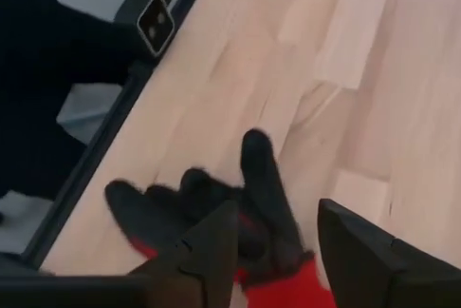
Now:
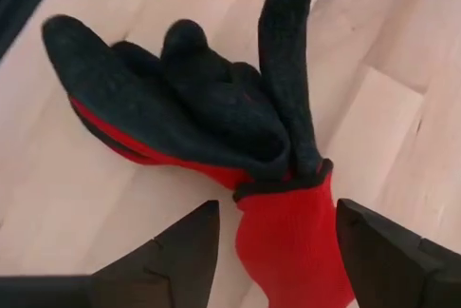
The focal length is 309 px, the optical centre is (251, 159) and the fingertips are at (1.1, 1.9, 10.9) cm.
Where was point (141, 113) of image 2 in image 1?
[168, 235]
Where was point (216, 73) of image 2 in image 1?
[218, 200]
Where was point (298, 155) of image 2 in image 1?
[276, 254]
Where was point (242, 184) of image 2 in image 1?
[244, 279]
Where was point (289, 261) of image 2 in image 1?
out of view
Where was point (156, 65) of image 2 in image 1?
[175, 198]
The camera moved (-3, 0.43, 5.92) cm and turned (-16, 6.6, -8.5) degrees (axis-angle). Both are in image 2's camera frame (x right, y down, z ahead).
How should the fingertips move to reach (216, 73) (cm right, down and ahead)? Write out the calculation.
Same point in image 1: (218, 200)
Lens distortion: small
With the camera's turn undone = (218, 200) rotated by (16, -6.6, 8.5) degrees = (182, 105)
Shift in x = 182 - 216 = -34 px
Pixels from centre = 182 - 251 = -69 px
Depth = (focal length * move right - pixels from centre * move ahead) / shift = (309 * (-3) - (-69) * 5.92) / (-34) = (-927 - (-408.48)) / (-34) = -518.52 / (-34) = 15.3 cm
Right of the camera = (x - centre x) * depth / focal length = (216 - 251) * 15.3 / 309 = -1.7 cm
Down from the camera = (y - centre y) * depth / focal length = (73 - 159) * 15.3 / 309 = -4.3 cm
From the fingertips = (right, down, depth) - fingertips = (-1.7, -4.3, 15.3) - (1.1, 1.9, 10.9) = (-2.8, -6.2, 4.4) cm
Between the fingers? no
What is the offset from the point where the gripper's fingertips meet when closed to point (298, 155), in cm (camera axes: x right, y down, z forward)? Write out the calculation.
Same point in image 1: (276, 254)
Lens distortion: small
With the camera's turn undone = (276, 254) rotated by (16, -6.6, 8.5) degrees = (233, 165)
Shift in x = 233 - 298 = -65 px
Pixels from centre = 233 - 251 = -18 px
Depth = (focal length * move right - pixels from centre * move ahead) / shift = (309 * (-3) - (-18) * 5.92) / (-65) = (-927 - (-106.56)) / (-65) = -820.44 / (-65) = 12.6 cm
Right of the camera = (x - centre x) * depth / focal length = (298 - 251) * 12.6 / 309 = 1.9 cm
Down from the camera = (y - centre y) * depth / focal length = (155 - 159) * 12.6 / 309 = -0.2 cm
From the fingertips = (right, down, depth) - fingertips = (1.9, -0.2, 12.6) - (1.1, 1.9, 10.9) = (0.8, -2.1, 1.7) cm
Between the fingers? no
